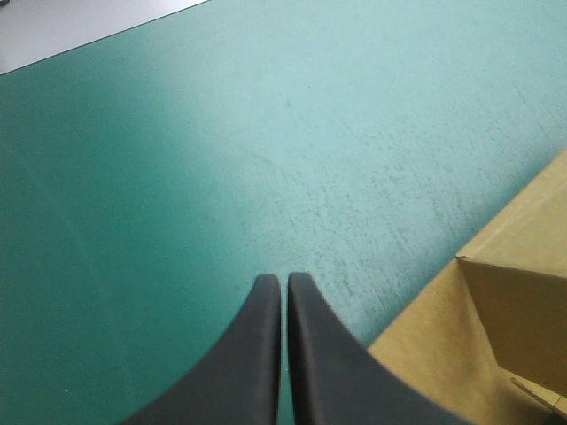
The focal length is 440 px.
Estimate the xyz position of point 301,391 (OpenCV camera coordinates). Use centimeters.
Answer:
(0.4, 3.6, 7.9)

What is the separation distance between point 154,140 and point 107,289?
0.167 metres

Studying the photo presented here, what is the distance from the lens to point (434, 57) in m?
0.508

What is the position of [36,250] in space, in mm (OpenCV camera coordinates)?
(-247, 60, 450)

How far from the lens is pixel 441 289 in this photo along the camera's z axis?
0.385 m

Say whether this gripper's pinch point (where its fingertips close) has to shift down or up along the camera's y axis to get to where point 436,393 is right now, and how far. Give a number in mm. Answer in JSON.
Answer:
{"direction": "down", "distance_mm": 133}

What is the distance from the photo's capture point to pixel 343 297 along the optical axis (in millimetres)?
413

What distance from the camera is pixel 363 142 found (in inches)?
18.64

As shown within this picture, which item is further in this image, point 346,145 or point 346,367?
point 346,145

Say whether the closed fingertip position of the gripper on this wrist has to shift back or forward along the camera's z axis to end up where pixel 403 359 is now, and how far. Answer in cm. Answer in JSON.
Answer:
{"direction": "forward", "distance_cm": 25.0}

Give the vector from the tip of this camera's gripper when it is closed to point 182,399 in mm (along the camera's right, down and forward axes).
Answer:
(-16, -1, -56)

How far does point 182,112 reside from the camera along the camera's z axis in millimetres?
503

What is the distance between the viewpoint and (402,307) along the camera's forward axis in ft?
1.333

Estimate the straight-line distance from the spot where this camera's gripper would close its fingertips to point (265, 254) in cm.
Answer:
31.5

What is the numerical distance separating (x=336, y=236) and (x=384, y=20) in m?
0.279

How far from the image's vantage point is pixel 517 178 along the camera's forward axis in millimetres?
447

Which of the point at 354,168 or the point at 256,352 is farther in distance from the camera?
the point at 354,168

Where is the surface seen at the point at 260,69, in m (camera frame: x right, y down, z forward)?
(-0.024, -0.144, 0.519)

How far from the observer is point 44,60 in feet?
1.787

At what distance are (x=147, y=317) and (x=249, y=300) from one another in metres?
0.352

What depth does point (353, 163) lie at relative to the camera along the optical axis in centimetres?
46.5

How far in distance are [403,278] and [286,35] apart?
316 millimetres

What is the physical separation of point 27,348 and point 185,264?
163 millimetres

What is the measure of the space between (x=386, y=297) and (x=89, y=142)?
1.181ft

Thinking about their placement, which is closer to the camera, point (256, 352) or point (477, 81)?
point (256, 352)
